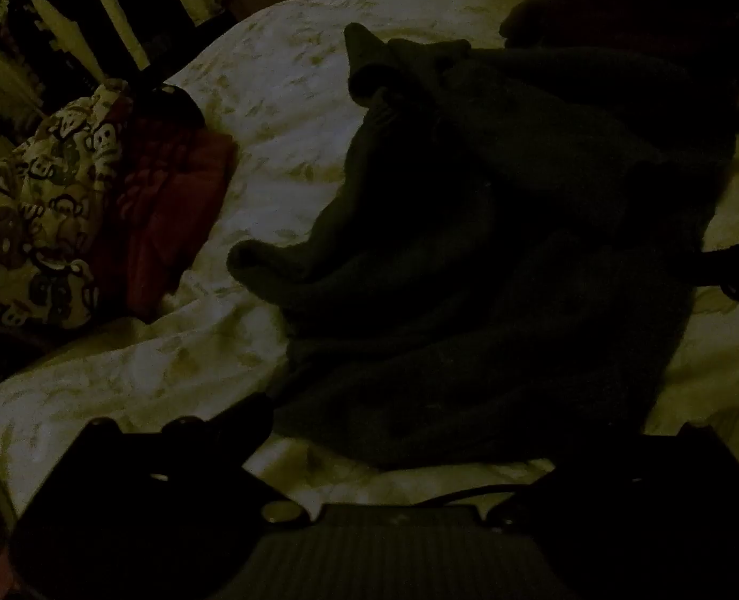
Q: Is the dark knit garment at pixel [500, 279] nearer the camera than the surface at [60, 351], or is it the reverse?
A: Pretty sure it's the dark knit garment at pixel [500, 279].
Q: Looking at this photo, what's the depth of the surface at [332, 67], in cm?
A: Approximately 54.5 cm.
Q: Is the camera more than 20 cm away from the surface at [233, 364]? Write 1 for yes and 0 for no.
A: 1
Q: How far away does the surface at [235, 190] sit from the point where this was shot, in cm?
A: Depth: 49.4 cm.
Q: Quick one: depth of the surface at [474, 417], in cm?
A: 22.5 cm.
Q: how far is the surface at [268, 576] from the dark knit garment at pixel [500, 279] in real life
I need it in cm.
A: They're about 26.3 cm apart.
